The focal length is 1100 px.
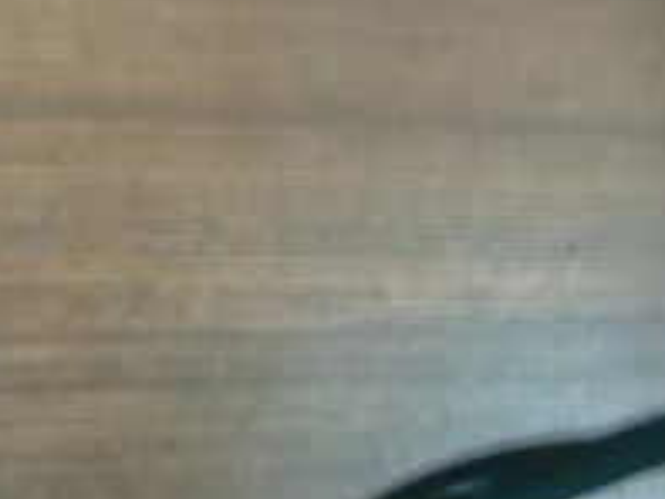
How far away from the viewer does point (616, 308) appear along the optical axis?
12.66 inches

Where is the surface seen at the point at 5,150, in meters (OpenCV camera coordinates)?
(-0.080, -0.024, 0.258)

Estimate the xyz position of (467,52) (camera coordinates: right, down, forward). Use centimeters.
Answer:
(3.8, -5.7, 32.1)

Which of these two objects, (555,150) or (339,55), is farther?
(555,150)

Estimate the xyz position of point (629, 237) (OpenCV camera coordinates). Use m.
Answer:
(0.084, -0.004, 0.329)

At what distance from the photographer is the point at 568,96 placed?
13.06 inches

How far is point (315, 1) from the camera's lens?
30.4 centimetres

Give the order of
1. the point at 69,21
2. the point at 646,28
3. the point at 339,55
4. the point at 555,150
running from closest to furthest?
the point at 69,21
the point at 339,55
the point at 555,150
the point at 646,28

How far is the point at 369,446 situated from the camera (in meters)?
0.28

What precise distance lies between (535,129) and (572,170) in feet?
0.05

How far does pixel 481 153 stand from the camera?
315mm

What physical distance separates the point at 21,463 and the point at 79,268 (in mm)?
48

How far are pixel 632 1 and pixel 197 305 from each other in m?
0.17

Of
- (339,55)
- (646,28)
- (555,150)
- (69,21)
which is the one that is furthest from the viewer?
(646,28)

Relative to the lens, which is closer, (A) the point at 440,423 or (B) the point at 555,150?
(A) the point at 440,423

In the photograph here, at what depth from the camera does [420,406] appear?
11.40 inches

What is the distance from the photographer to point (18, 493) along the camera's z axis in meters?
0.24

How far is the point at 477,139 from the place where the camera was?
31.5 cm

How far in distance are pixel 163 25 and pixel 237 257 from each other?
0.06 metres

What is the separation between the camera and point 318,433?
0.907 ft

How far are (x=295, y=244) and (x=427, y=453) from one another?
0.06m

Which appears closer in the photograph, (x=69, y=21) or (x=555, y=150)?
(x=69, y=21)

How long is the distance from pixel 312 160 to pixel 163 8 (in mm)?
56
